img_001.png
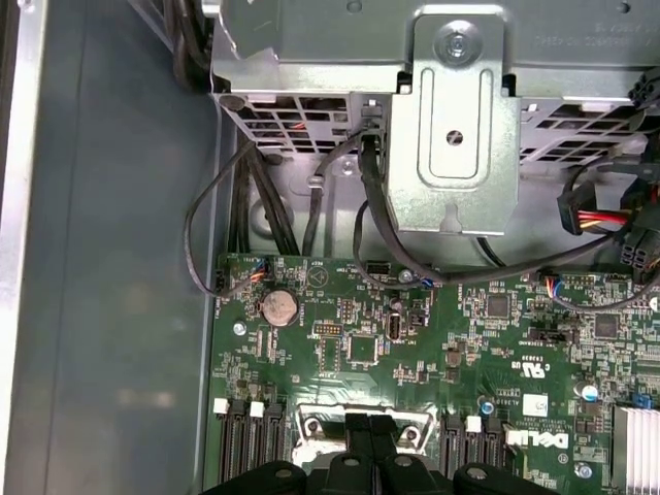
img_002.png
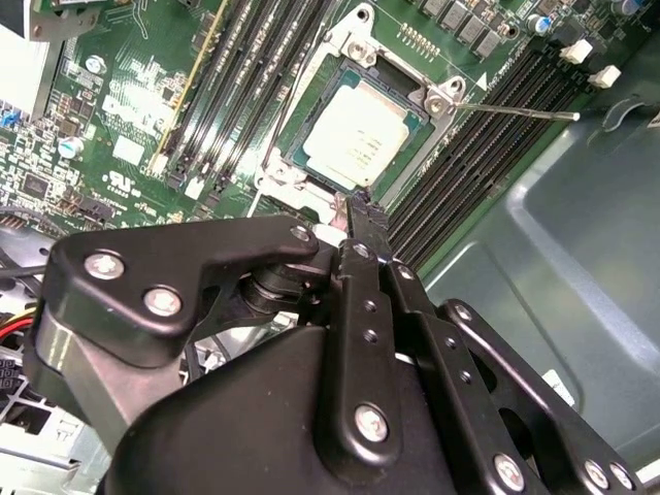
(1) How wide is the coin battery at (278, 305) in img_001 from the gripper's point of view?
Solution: 2.3 centimetres.
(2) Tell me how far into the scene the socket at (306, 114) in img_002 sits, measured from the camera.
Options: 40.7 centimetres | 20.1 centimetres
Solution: 20.1 centimetres
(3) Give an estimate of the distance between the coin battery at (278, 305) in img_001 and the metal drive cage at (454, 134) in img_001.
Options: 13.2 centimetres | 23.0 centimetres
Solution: 13.2 centimetres
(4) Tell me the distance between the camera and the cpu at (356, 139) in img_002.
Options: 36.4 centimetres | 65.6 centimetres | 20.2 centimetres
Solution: 20.2 centimetres
